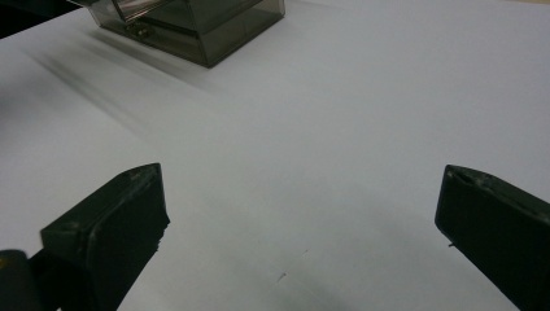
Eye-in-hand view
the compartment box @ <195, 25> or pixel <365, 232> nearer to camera Pixel <365, 232>.
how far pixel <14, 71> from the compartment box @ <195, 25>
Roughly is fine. Roughly 25 centimetres.
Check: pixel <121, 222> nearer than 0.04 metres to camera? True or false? False.
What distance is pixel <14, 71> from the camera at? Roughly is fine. Roughly 33 centimetres.
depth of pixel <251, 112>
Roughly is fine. Roughly 24 centimetres.
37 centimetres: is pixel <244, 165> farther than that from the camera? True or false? False.
